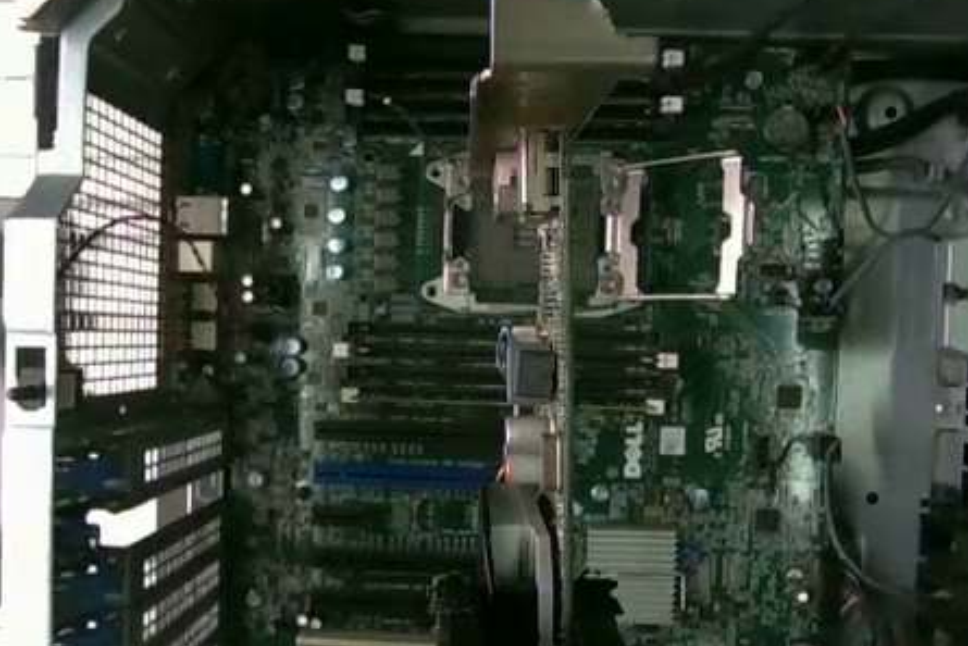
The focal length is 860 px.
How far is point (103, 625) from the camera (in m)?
0.306
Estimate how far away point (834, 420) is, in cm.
40.0
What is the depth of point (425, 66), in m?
0.402
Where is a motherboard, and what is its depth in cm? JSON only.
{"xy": [364, 296], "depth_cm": 40.8}
